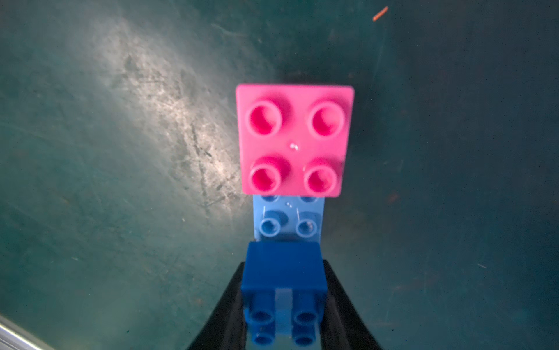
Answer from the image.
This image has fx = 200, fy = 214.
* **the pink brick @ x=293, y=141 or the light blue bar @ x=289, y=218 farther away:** the light blue bar
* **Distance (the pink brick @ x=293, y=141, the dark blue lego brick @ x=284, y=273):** 4.7 cm
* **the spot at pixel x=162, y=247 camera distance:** 12.3 cm
